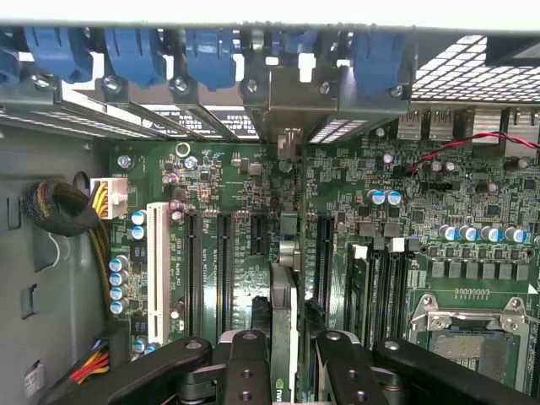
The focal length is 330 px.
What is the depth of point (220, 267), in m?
0.210
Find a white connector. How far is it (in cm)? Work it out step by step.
Location: (116, 185)
Edges: (108, 178), (108, 218)
Apparent size = 218 - 178 = 40 px
Real size: about 2.3 cm
Depth = focal length * real size / apparent size = 330 * 2.3 / 40 = 19.0 cm
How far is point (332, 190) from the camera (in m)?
0.205
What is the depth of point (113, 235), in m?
0.209
